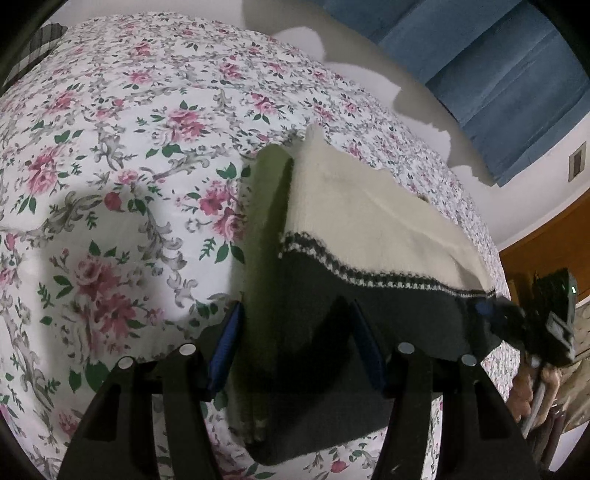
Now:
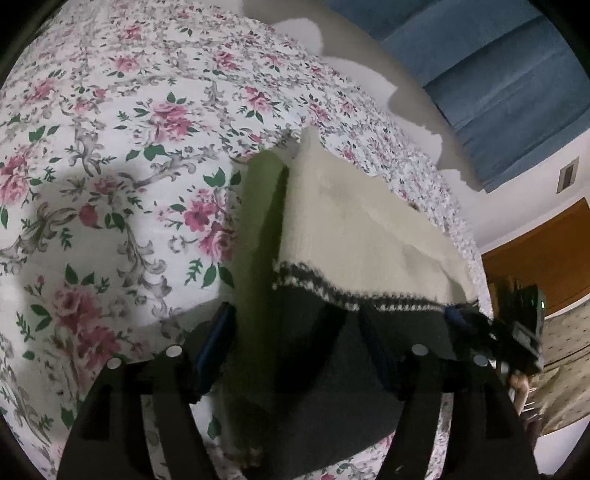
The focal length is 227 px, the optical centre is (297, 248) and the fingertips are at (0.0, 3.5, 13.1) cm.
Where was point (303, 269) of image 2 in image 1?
[305, 237]
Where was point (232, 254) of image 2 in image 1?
[243, 235]
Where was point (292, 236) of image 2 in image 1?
[295, 212]
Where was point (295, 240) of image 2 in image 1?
[298, 214]
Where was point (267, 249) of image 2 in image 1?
[274, 226]
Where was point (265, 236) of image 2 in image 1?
[272, 215]
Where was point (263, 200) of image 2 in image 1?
[271, 186]
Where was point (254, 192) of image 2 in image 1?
[263, 181]
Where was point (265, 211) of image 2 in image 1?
[273, 195]
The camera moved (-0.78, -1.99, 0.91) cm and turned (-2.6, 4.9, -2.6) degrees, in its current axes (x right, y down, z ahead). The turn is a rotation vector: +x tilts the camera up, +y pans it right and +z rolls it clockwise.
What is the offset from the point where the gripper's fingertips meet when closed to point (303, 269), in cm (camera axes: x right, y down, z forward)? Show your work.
In image 1: (305, 237)
Lens distortion: small
With the camera's turn undone = (305, 237) rotated by (2.6, -4.9, 2.6) degrees = (286, 227)
Parallax in y = 227 − 269 = -42 px
Pixels from centre = 227 − 248 = -21 px
Depth = (focal length × move down − pixels from centre × move ahead) / parallax = (227 × (-1.99) − (-21) × 0.91) / (-42) = (-451.73 − (-19.11)) / (-42) = -432.62 / (-42) = 10.3 cm
Right of the camera = (x − centre x) × depth / focal length = (303 − 297) × 10.3 / 227 = 0.3 cm
Down from the camera = (y − centre y) × depth / focal length = (269 − 248) × 10.3 / 227 = 1.0 cm
From the fingertips = (right, down, depth) − fingertips = (0.3, 1.0, 10.3) − (0.0, 3.5, 13.1) = (0.3, -2.5, -2.8) cm
Between the fingers? no
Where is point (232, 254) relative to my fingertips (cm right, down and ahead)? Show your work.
In image 1: (243, 235)
Lens distortion: small
With the camera's turn undone = (243, 235) rotated by (2.6, -4.9, 2.6) degrees = (223, 221)
Parallax in y = 221 − 254 = -33 px
Pixels from centre = 221 − 248 = -27 px
Depth = (focal length × move down − pixels from centre × move ahead) / parallax = (227 × (-1.99) − (-27) × 0.91) / (-33) = (-451.73 − (-24.57)) / (-33) = -427.16 / (-33) = 12.9 cm
Right of the camera = (x − centre x) × depth / focal length = (232 − 297) × 12.9 / 227 = -3.7 cm
Down from the camera = (y − centre y) × depth / focal length = (254 − 248) × 12.9 / 227 = 0.3 cm
From the fingertips = (right, down, depth) − fingertips = (-3.7, 0.3, 12.9) − (0.0, 3.5, 13.1) = (-3.7, -3.2, -0.2) cm
Between the fingers? no
